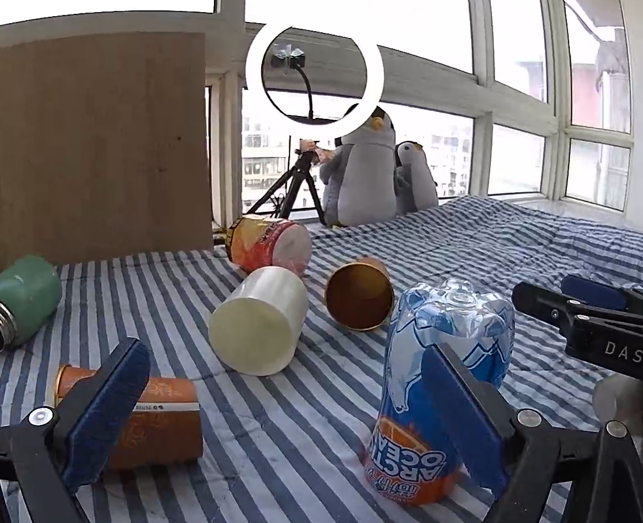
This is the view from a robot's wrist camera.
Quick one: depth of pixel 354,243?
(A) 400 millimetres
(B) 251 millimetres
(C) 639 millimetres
(C) 639 millimetres
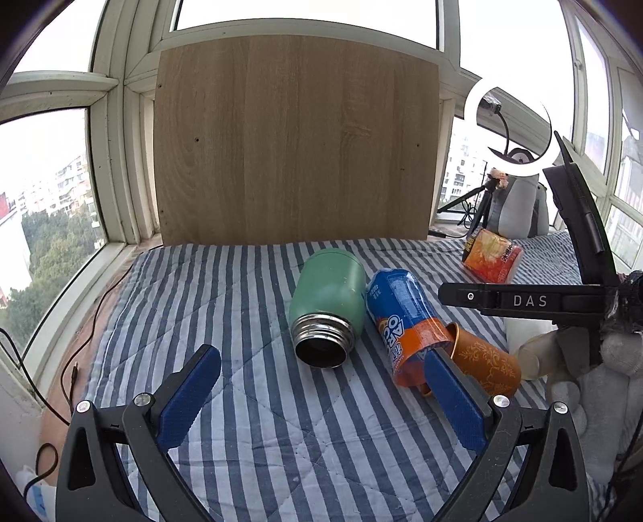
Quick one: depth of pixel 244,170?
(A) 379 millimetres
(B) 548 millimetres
(A) 379 millimetres
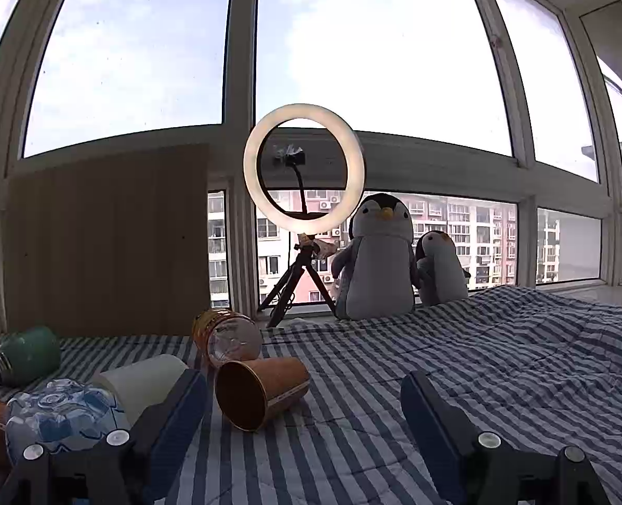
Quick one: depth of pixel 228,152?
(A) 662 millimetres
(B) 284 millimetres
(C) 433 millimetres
(A) 662 millimetres
